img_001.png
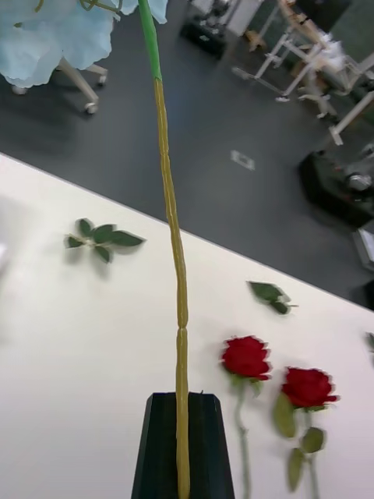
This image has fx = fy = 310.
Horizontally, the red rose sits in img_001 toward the right.
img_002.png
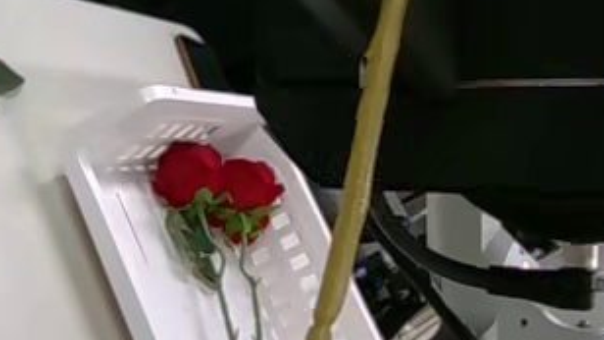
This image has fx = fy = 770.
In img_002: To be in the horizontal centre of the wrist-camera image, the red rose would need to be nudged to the right.
